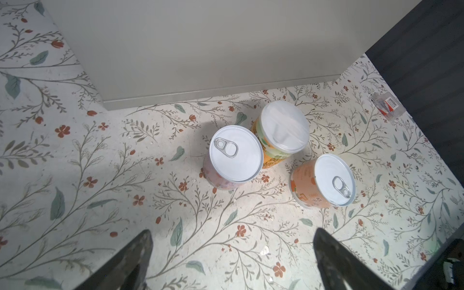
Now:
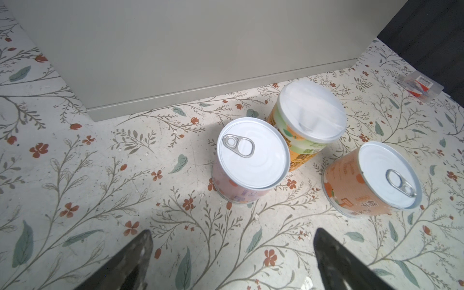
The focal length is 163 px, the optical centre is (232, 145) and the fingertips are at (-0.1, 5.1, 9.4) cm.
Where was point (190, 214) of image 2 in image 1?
[184, 194]
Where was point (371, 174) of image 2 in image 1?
[321, 178]
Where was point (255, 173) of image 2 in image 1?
[236, 169]
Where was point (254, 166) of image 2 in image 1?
[236, 164]
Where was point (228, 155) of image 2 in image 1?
[217, 154]
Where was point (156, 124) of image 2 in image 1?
[160, 118]
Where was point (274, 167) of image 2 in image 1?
[251, 166]
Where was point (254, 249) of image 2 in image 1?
[230, 223]
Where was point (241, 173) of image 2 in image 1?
[226, 168]
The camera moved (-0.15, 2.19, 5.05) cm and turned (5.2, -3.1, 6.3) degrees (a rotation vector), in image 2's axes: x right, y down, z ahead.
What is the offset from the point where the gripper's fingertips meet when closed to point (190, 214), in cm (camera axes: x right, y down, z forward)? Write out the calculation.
In image 1: (184, 194)
Lens distortion: small
Corrected for the turn = (184, 194) rotated by (-5.2, 3.1, -6.3) degrees = (199, 214)
Disparity in x = 199 − 190 = 9 px, too small to triangulate
Depth by eye ≈ 18.0 cm
Right of the camera ≈ -4.6 cm
Down from the camera ≈ 7.2 cm
From the fingertips = (right, down, depth) − fingertips = (-4.6, 7.2, 18.0) − (-0.1, 5.1, 9.4) = (-4.5, 2.1, 8.6) cm
Between the fingers? no
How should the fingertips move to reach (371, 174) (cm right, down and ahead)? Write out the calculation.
In image 1: (321, 178)
Lens distortion: small
Corrected for the turn = (321, 178) rotated by (-5.2, 3.1, -6.3) degrees = (339, 184)
Disparity in x = 339 − 371 = -32 px
Pixels from centre = 339 − 232 = 107 px
Depth = (focal length × move right − pixels from centre × move ahead) ÷ disparity = (163 × (-0.15) − 107 × 5.05) ÷ (-32) = (-24.45 − 540.35) ÷ (-32) = -564.8 ÷ (-32) = 17.6 cm
Right of the camera ≈ 15.0 cm
Down from the camera ≈ 2.9 cm
From the fingertips = (right, down, depth) − fingertips = (15.0, 2.9, 17.6) − (-0.1, 5.1, 9.4) = (15.1, -2.2, 8.2) cm
Between the fingers? no
